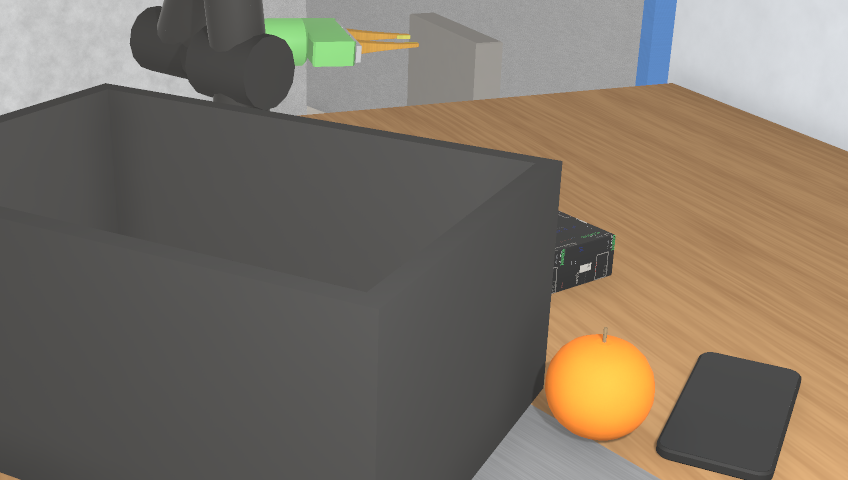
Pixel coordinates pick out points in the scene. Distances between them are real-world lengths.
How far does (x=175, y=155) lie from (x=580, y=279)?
0.357 m

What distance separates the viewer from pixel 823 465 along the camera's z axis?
71.9 centimetres

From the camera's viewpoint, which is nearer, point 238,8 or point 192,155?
point 192,155

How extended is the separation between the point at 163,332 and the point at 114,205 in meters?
0.347

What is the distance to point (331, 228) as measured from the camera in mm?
818

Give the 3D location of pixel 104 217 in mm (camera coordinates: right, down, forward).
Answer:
(-255, -18, 893)

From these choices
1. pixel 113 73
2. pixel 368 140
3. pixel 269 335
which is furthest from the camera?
pixel 113 73

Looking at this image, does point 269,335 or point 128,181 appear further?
point 128,181

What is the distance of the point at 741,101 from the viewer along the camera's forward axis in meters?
1.538

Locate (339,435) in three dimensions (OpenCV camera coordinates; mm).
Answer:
(-42, 97, 553)

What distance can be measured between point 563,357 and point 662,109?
0.875 meters

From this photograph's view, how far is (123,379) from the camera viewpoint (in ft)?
1.991

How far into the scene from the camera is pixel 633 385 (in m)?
0.706

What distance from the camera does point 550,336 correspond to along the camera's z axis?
87.7cm

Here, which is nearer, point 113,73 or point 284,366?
point 284,366

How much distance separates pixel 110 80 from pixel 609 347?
405.7 centimetres

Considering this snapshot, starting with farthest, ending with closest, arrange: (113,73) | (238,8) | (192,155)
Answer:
(113,73) → (238,8) → (192,155)

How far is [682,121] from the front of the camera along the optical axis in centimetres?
147.4

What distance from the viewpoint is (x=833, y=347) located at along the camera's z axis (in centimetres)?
87.6

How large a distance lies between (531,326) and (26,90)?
12.794 ft

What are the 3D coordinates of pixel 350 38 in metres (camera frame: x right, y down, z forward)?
(-0.081, -0.221, 1.230)

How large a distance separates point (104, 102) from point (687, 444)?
1.646 feet

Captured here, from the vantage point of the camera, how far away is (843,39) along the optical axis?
135.6cm
